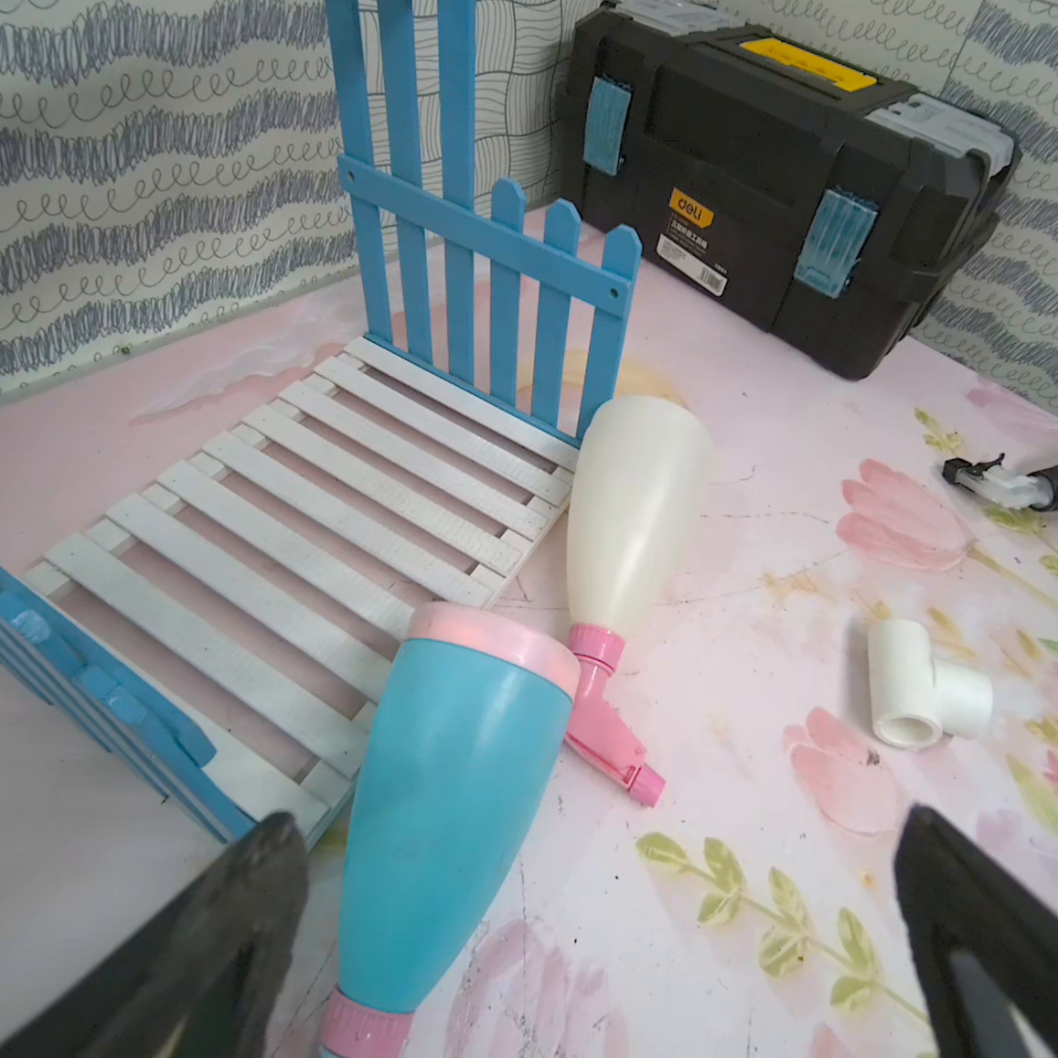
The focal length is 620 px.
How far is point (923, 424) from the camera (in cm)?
55.5
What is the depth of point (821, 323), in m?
0.563
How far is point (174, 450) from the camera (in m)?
0.409
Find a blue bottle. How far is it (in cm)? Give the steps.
Position in the image: (475, 701)
Edge pixels: (352, 814), (509, 869)
Size in the image = √((509 - 352)² + (869 - 814)²) = 166 px
Real size ≈ 6.4 cm
Distance from the camera = focal length · real size / size in the image = 620 · 6.4 / 166 = 23.9 cm
